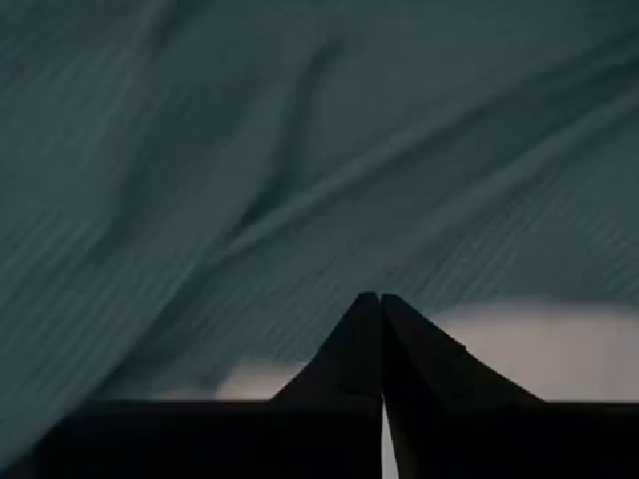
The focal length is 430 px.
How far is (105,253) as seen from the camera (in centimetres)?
28.9

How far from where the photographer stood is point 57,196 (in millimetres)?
289

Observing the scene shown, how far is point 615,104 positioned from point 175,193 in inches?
11.77

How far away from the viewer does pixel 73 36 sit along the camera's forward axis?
0.909ft

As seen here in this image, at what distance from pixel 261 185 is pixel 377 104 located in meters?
0.092

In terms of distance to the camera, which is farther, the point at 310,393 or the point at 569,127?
the point at 569,127

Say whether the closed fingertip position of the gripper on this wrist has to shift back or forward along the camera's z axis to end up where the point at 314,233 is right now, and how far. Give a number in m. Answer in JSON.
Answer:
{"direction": "forward", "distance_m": 0.179}

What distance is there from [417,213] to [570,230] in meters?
0.108

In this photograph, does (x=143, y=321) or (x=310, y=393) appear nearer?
(x=310, y=393)

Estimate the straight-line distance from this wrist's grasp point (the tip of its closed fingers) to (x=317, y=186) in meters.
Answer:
0.185

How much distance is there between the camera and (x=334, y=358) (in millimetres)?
72

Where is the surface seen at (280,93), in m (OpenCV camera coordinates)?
(-0.025, -0.093, 0.279)

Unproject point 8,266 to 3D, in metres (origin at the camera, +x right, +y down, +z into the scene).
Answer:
(-0.199, 0.018, 0.290)

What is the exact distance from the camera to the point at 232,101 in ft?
0.919

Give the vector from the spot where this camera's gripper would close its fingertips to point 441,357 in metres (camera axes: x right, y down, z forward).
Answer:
(0.002, 0.000, -0.037)

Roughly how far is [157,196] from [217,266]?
60 millimetres

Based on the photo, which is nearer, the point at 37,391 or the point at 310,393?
the point at 310,393

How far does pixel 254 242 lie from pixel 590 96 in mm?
244

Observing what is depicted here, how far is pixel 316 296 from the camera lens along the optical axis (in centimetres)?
29.2

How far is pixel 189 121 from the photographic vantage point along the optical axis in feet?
0.926

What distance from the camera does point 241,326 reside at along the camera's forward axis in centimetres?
29.7

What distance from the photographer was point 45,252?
11.32 inches

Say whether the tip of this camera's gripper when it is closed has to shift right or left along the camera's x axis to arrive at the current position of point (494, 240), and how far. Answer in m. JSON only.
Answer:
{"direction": "right", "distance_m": 0.101}

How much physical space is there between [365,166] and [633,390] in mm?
254

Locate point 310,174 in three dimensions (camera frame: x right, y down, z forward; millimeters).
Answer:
(-5, -42, 284)
